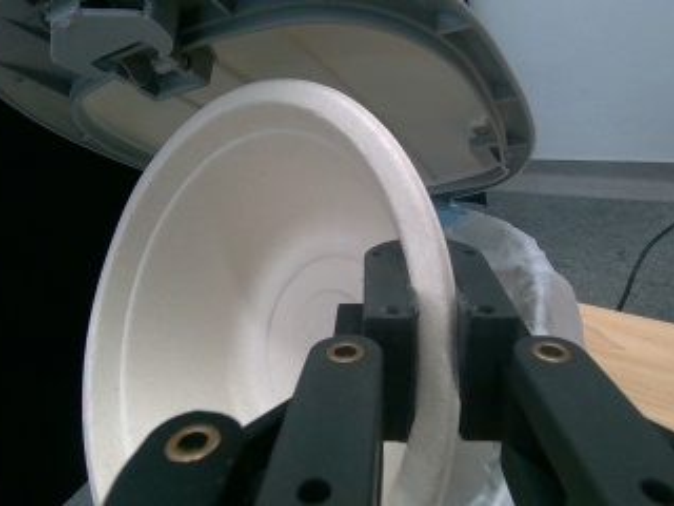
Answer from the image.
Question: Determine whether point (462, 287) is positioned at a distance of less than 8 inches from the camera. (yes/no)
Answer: yes

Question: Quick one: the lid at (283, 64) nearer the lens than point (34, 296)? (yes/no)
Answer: yes

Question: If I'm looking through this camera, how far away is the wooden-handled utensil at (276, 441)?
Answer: I can't find the wooden-handled utensil in this picture.

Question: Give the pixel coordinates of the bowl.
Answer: (260, 306)

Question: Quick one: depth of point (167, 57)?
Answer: 5.3 inches

